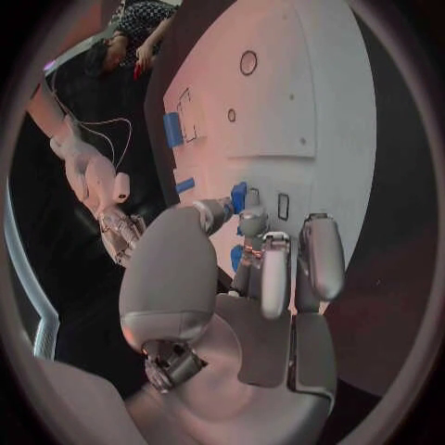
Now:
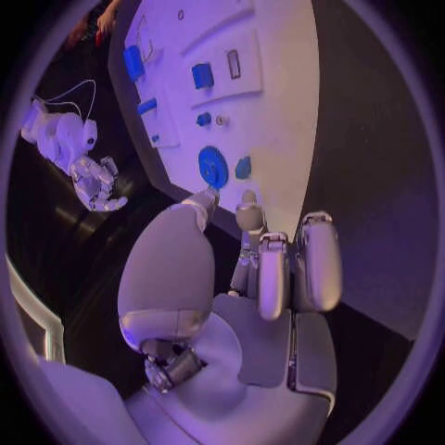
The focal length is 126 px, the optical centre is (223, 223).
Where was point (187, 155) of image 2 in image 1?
[218, 239]
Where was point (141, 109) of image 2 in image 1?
[178, 189]
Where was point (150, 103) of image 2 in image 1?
[188, 183]
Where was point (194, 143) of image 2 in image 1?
[227, 236]
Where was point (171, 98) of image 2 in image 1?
[210, 189]
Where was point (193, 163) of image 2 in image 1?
[223, 248]
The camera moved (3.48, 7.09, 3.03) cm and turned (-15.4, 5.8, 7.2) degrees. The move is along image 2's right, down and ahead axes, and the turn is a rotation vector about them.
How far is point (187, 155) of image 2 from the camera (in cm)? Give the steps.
Same point in image 1: (218, 239)
Lens distortion: too large to triangulate
Estimated depth ≈ 23.9 cm
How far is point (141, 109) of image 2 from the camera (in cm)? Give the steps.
Same point in image 1: (178, 189)
Lens distortion: too large to triangulate
Estimated depth ≈ 16.4 cm
